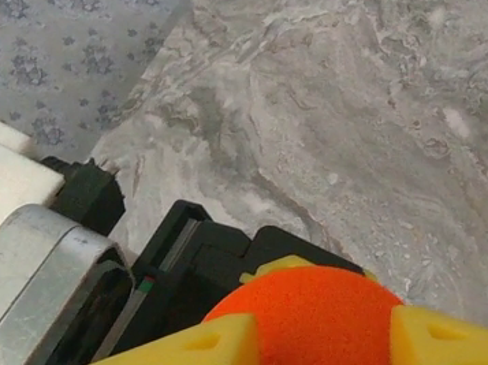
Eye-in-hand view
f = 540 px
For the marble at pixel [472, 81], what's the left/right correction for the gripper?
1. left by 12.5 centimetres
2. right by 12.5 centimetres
2
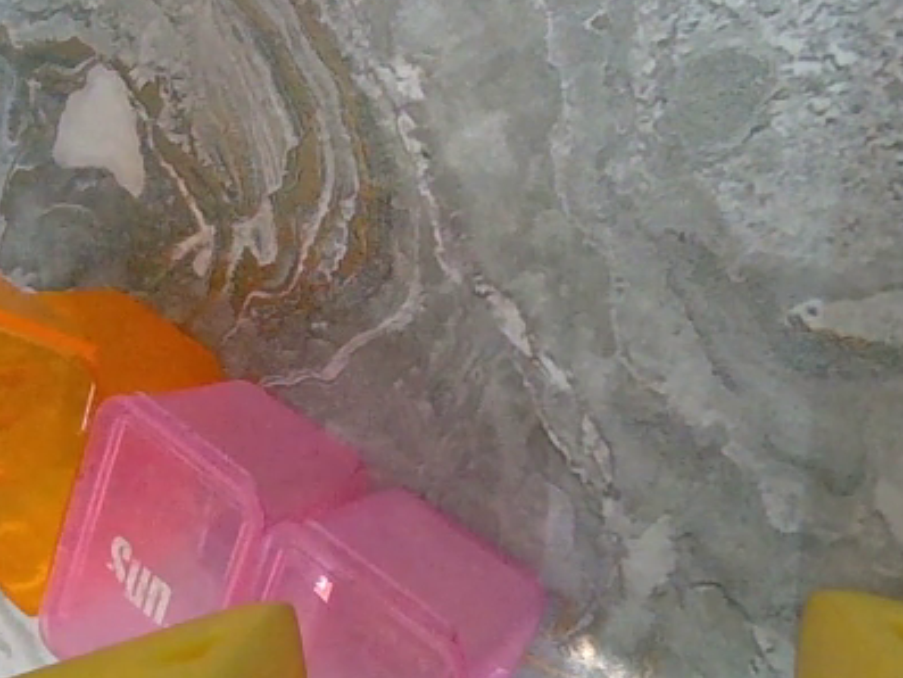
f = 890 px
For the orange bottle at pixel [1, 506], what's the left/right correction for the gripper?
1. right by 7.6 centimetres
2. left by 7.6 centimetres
2
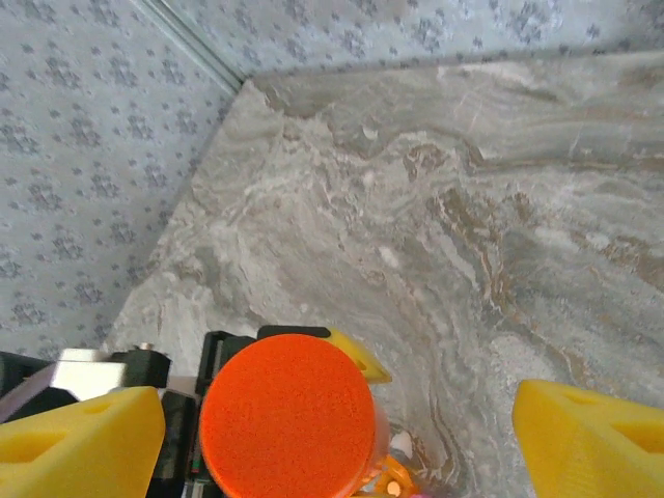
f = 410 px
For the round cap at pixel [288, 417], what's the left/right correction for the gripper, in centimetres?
Left by 1.4 centimetres
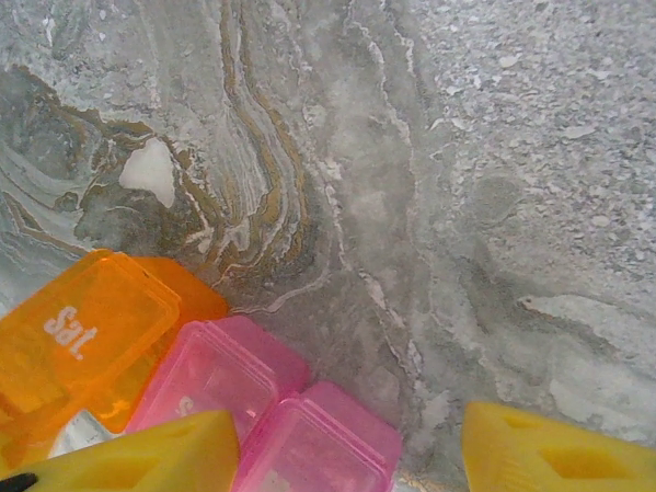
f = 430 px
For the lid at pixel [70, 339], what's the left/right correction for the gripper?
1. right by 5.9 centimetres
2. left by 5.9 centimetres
2
